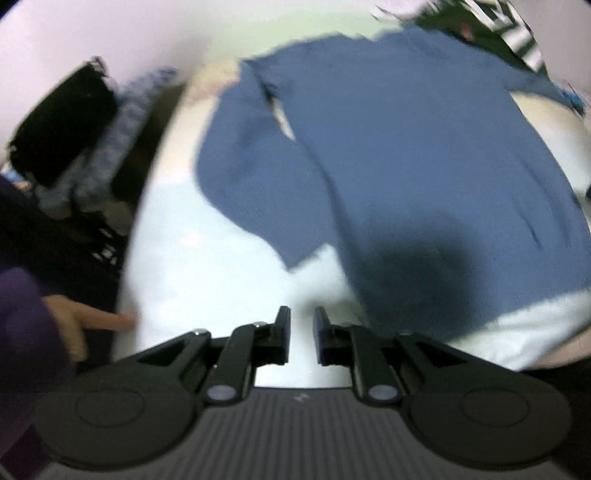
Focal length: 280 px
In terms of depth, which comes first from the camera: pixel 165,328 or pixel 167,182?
pixel 165,328
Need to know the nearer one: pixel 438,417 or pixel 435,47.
pixel 438,417
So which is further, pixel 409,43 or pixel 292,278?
pixel 409,43
